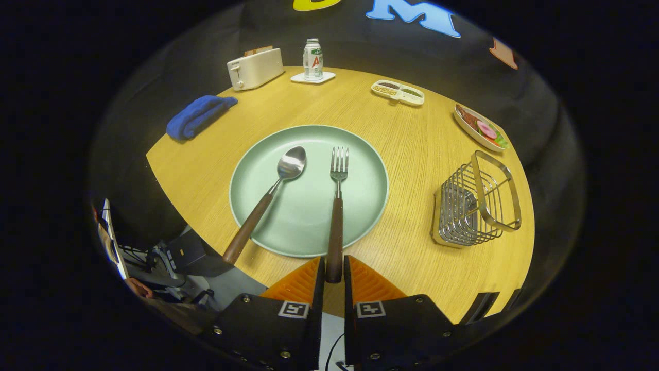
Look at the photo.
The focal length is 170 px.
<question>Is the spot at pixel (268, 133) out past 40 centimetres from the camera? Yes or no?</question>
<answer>No</answer>
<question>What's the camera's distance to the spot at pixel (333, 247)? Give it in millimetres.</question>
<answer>Around 150 millimetres</answer>
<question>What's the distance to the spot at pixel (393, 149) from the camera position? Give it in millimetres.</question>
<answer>Around 273 millimetres</answer>
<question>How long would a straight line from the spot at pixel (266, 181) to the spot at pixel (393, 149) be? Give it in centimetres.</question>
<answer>Around 21.6 centimetres</answer>
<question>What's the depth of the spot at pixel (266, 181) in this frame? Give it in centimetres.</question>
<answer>Around 22.9 centimetres</answer>
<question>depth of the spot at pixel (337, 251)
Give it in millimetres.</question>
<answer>Around 146 millimetres</answer>
